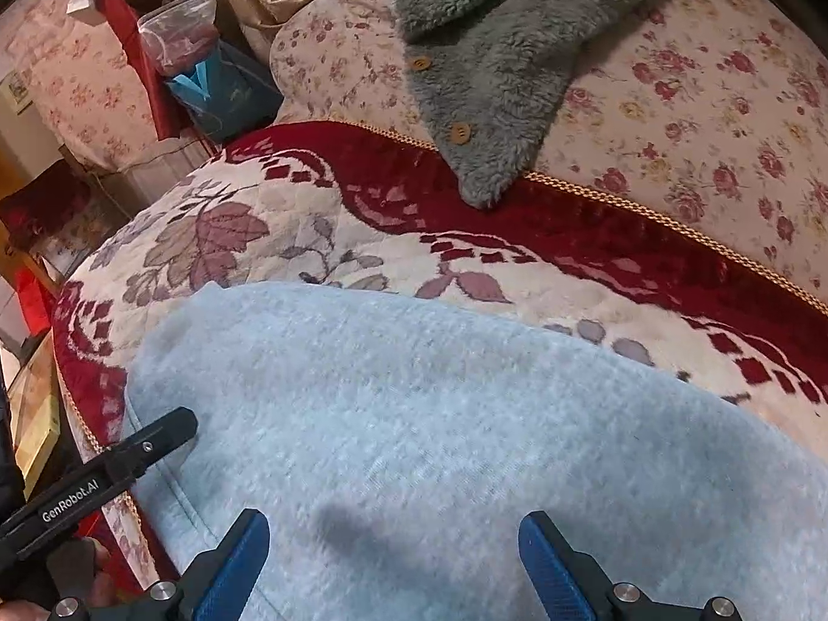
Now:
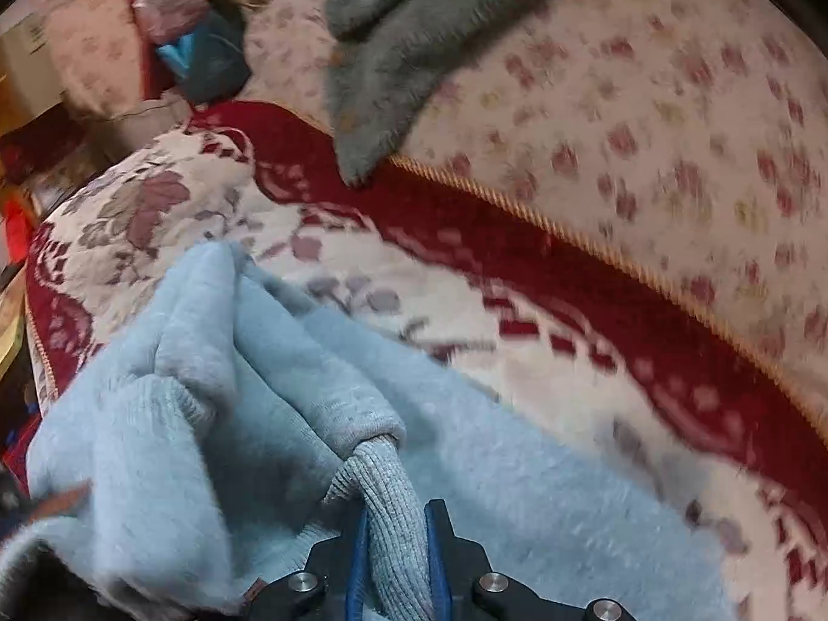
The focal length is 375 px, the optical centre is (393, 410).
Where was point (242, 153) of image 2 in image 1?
[320, 176]
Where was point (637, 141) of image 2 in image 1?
[781, 161]
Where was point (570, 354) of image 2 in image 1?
[792, 390]
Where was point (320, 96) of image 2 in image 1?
[404, 106]
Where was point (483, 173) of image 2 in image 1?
[644, 191]
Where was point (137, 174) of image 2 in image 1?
[185, 211]
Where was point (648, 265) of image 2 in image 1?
[805, 284]
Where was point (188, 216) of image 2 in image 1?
[273, 255]
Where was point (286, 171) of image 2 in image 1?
[384, 195]
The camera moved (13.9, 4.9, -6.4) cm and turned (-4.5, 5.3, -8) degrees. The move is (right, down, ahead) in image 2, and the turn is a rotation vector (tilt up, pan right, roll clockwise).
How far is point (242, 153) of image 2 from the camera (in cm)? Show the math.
Same point in image 1: (320, 176)
Lens distortion: too large to triangulate
Estimated depth: about 41.2 cm
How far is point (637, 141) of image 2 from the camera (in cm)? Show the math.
Same point in image 1: (781, 161)
Lens distortion: too large to triangulate
Estimated depth: about 19.4 cm
